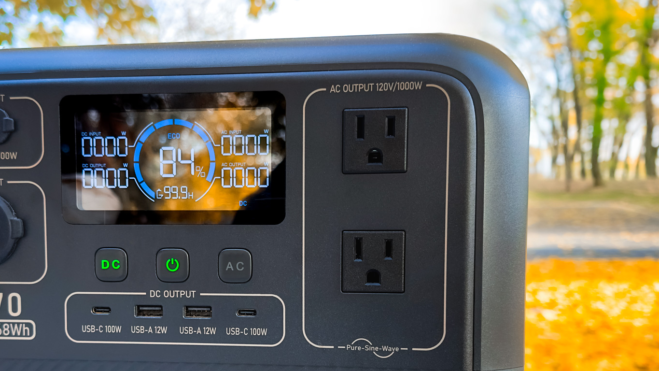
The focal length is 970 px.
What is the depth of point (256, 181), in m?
0.479
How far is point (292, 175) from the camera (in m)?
0.475
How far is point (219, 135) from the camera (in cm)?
48.0
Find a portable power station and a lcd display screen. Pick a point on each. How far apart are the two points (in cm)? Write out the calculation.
Portable power station: pixel (209, 306), depth ≈ 48.5 cm
Lcd display screen: pixel (174, 157), depth ≈ 48.6 cm
Gap in the image plane ≈ 7.6 cm
Depth gap = 48.6 − 48.5 = 0.1 cm
Total distance = √(gap in the image plane² + depth gap²) = √(7.6² + 0.1²) = 7.6 cm
